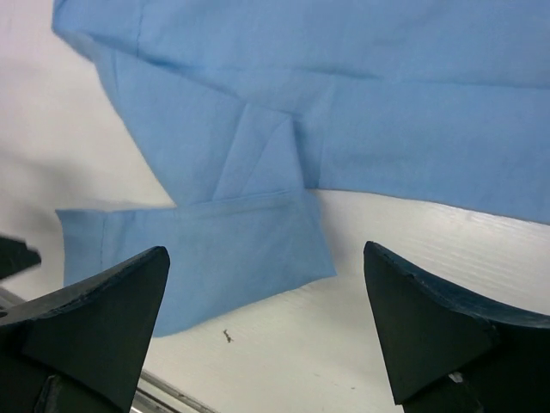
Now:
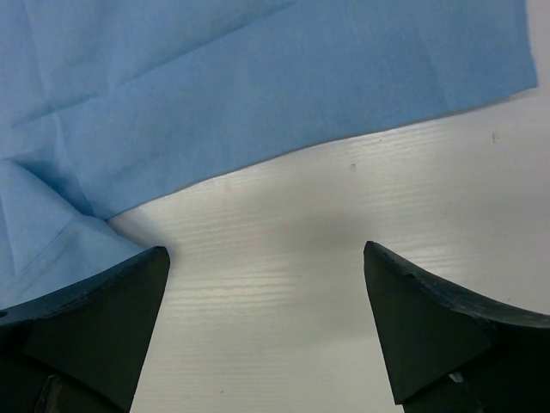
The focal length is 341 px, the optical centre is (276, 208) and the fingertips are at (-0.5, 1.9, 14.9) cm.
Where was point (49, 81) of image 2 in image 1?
[349, 48]
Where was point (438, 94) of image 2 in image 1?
out of view
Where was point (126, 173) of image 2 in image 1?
[369, 160]
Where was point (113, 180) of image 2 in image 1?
[353, 160]
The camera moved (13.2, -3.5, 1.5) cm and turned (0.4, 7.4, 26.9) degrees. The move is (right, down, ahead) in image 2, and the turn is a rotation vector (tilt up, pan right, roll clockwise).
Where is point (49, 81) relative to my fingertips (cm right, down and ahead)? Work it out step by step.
Match in image 1: (349, 48)
Lens distortion: small
With the camera's turn undone = (349, 48) rotated by (-0.4, -7.4, -26.9) degrees = (227, 46)
Shift in x = 227 - 49 = 178 px
Pixels from centre = 227 - 276 = -49 px
Depth = (focal length * move right - pixels from centre * move ahead) / shift = (341 * 13.2 - (-49) * 1.5) / 178 = (4501.2 - (-73.5)) / 178 = 4574.7 / 178 = 25.7 cm
Right of the camera ~ -17.4 cm
Down from the camera ~ -9.8 cm
Offset = (right, down, depth) - fingertips = (-17.4, -9.8, 25.7) - (-0.5, 1.9, 14.9) = (-16.9, -11.7, 10.8) cm
Between the fingers? no
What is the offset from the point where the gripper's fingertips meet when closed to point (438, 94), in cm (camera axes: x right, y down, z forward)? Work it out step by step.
Match in image 1: out of view, so can't triangulate
Estimated depth ~ 21.8 cm
Right of the camera ~ 10.5 cm
Down from the camera ~ -7.4 cm
Offset = (right, down, depth) - fingertips = (10.5, -7.4, 21.8) - (-0.5, 1.9, 14.9) = (11.0, -9.3, 6.9) cm
Between the fingers? no
